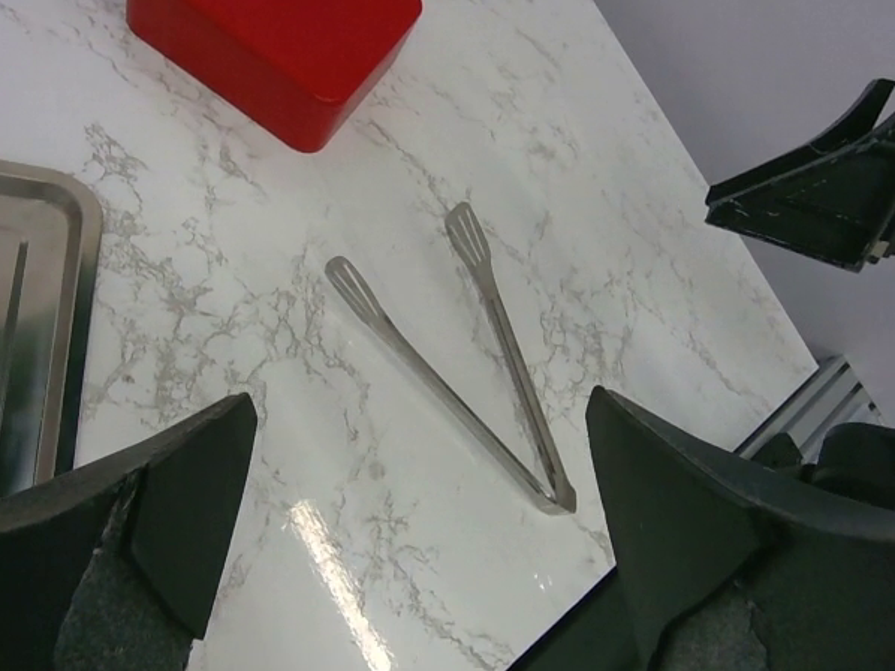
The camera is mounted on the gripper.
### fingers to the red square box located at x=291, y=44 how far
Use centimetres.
The red square box located at x=291, y=44 is 38.5 centimetres away.

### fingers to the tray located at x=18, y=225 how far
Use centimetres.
The tray located at x=18, y=225 is 35.1 centimetres away.

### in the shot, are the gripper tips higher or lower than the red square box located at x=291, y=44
The gripper tips are lower in the shot.

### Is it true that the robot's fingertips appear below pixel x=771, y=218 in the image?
Yes.

